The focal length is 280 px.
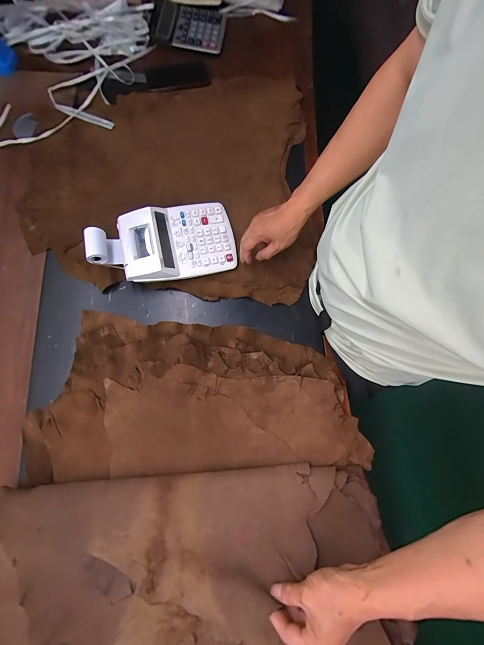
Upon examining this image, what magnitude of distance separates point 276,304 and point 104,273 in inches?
13.82

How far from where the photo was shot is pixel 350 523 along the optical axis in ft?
1.510

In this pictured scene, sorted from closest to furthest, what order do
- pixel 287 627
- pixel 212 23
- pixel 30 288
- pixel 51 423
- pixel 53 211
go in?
pixel 287 627, pixel 51 423, pixel 30 288, pixel 53 211, pixel 212 23

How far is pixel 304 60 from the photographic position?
780 millimetres

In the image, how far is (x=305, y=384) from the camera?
0.536 metres

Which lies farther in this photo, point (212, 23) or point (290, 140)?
point (212, 23)

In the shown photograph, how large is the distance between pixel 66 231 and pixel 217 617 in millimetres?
725

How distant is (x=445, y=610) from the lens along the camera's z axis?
0.277 metres

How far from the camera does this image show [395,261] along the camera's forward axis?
27.4 cm

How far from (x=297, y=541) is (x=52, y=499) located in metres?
0.377

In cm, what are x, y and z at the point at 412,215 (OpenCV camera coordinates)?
(15.1, -9.4, 24.9)

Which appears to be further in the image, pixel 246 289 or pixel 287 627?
pixel 246 289

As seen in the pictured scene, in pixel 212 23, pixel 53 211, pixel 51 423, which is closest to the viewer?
pixel 51 423

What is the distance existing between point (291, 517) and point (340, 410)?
0.643 feet

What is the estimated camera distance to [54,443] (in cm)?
49.6

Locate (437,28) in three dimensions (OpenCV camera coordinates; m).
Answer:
(0.154, -0.232, 0.222)

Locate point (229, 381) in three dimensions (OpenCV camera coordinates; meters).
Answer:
(-0.023, 0.110, 0.526)

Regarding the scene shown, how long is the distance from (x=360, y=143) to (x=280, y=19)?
763 millimetres

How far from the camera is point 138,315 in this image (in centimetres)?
57.2

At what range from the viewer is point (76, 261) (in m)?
0.590

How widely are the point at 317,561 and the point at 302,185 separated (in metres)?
0.588

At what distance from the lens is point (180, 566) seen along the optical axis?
417 millimetres
